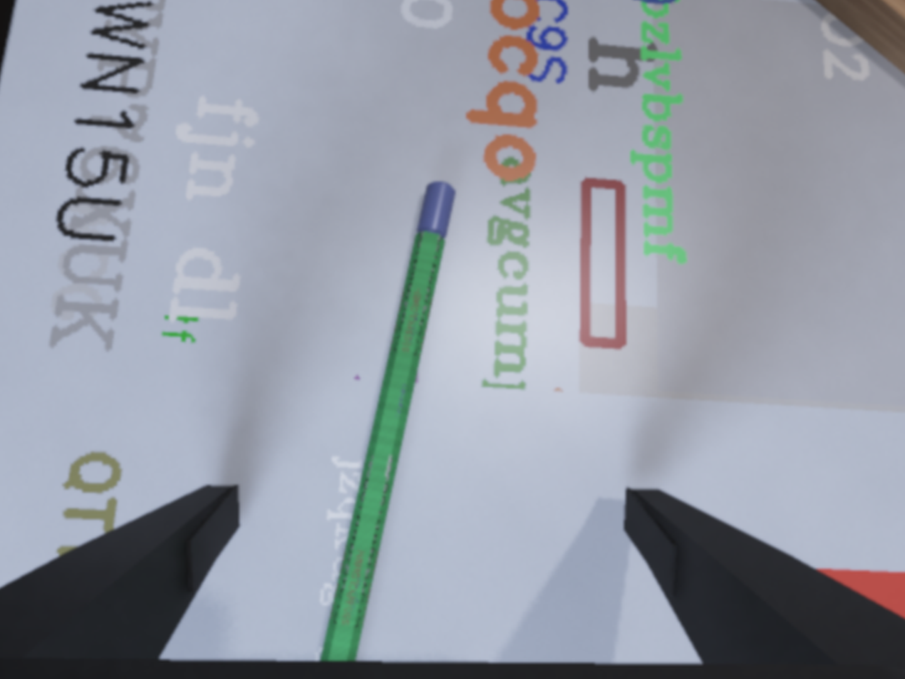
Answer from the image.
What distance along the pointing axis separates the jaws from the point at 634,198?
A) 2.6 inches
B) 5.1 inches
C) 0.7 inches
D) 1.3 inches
D
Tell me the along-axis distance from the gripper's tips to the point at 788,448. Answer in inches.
0.6 inches
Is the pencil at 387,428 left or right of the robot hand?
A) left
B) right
A
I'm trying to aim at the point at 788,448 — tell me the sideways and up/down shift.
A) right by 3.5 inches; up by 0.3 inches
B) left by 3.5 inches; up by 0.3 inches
A
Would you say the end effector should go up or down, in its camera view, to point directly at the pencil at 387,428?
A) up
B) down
A
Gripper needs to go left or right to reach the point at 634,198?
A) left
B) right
B
